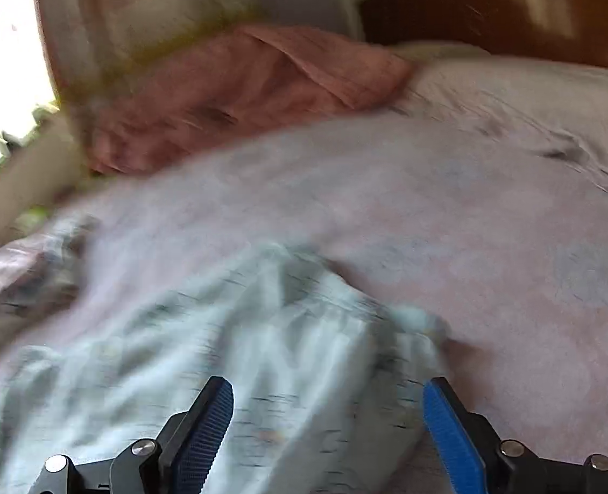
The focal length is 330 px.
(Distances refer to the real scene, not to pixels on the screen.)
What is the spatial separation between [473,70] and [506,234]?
408 millimetres

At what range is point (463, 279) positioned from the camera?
0.715 feet

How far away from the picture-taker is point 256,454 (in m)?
0.134

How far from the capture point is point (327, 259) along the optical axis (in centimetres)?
29.4

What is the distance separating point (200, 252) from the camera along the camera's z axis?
0.393m

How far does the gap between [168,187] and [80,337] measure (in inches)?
15.91

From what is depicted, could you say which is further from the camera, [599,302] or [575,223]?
[575,223]

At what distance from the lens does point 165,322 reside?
0.883 feet

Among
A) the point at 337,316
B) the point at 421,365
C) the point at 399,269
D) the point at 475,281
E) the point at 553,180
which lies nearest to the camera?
the point at 421,365

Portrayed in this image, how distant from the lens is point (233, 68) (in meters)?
0.824

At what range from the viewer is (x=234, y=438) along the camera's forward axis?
0.141 meters

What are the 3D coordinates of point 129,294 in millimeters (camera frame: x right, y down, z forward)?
(-224, 53, 380)

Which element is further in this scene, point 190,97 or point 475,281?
point 190,97

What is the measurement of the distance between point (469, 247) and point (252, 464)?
221 mm

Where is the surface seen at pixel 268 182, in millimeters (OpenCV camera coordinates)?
(-55, -99, 497)

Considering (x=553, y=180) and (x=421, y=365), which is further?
(x=553, y=180)

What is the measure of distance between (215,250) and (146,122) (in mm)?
684

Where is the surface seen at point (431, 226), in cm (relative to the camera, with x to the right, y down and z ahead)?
(11.5, -2.1, 28.5)

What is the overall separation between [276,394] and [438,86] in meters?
0.601

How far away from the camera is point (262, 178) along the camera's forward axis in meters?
0.516

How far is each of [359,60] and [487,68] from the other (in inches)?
11.92

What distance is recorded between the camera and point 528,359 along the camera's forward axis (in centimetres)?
14.7

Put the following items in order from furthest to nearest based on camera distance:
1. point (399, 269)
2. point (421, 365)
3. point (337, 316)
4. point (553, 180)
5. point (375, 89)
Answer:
point (375, 89), point (553, 180), point (399, 269), point (337, 316), point (421, 365)
